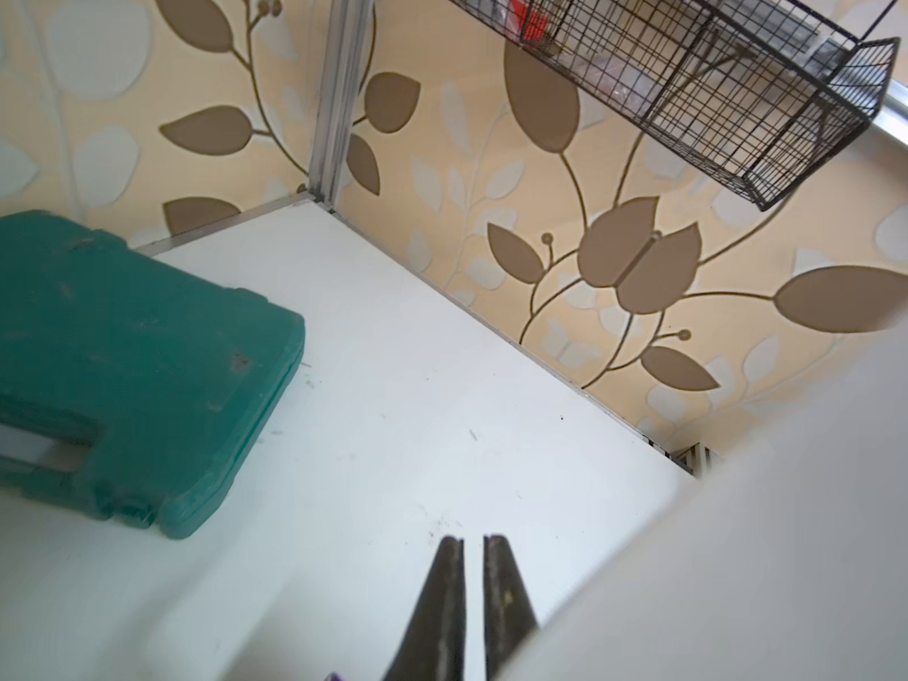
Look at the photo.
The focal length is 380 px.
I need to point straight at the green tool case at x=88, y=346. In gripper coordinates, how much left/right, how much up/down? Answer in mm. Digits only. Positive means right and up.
[-276, -38]
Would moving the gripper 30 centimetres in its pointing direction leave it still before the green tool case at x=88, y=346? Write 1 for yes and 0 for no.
0
